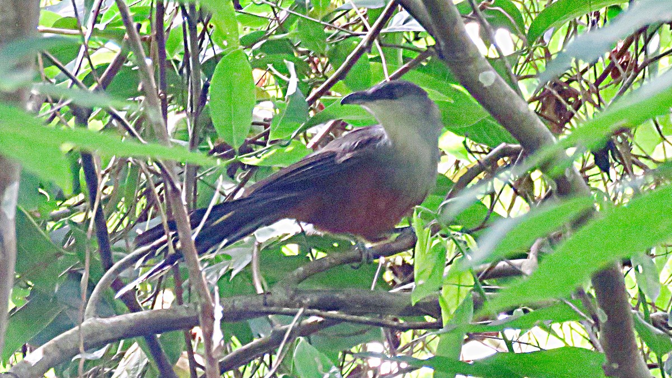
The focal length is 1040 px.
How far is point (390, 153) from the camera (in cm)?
125.4
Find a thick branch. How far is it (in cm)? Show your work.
Pixel: (191, 316)
Opposite edges: (13, 367), (433, 299)
Size in the image = √((433 - 13)² + (367 - 299)²) = 425 px
True size ≈ 37.7 cm
Depth = focal length × true size / size in the image = 1040 × 37.7 / 425 = 92.3 cm
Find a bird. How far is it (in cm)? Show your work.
Pixel: (335, 180)
Opposite edges: (144, 276), (440, 131)
Size in the image = √((440 - 144)² + (276 - 131)²) = 330 px
True size ≈ 39.3 cm
Depth = focal length × true size / size in the image = 1040 × 39.3 / 330 = 123.9 cm
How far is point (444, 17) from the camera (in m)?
0.799
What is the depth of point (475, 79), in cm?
81.2
